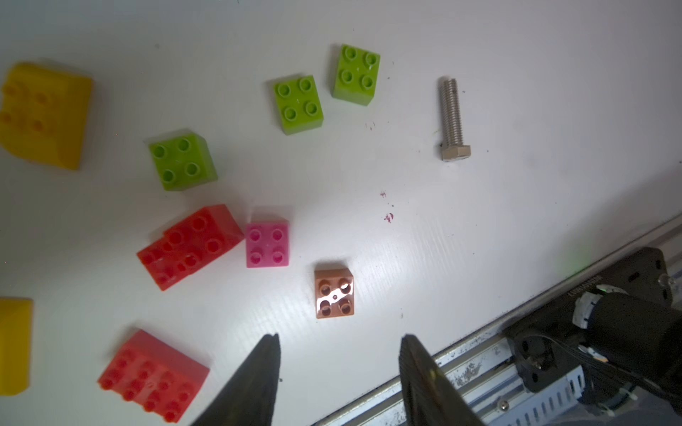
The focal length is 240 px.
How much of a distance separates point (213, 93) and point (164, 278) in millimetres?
132

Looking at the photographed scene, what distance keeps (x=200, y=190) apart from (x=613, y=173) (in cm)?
40.2

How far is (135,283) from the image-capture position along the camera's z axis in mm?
183

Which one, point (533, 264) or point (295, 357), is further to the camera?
point (533, 264)

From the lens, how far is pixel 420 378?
0.234 feet

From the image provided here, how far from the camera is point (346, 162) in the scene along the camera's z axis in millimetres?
202

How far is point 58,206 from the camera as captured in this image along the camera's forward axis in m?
0.170

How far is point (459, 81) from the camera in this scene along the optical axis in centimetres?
21.3

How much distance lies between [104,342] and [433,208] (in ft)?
0.940

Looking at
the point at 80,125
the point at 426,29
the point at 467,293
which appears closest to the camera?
the point at 80,125

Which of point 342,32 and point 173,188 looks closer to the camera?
point 173,188

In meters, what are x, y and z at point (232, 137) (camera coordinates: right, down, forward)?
(-0.084, -0.055, 0.186)

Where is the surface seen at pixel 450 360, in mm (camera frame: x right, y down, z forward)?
(108, 136, 234)

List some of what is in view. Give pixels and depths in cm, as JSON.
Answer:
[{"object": "brown square", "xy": [333, 293], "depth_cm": 19.2}, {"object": "pink square", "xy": [268, 245], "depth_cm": 18.1}]

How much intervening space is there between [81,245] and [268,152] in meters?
0.149

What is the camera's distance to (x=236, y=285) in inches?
7.67

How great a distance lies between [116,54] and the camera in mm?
168

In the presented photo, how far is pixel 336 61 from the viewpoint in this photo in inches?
7.64
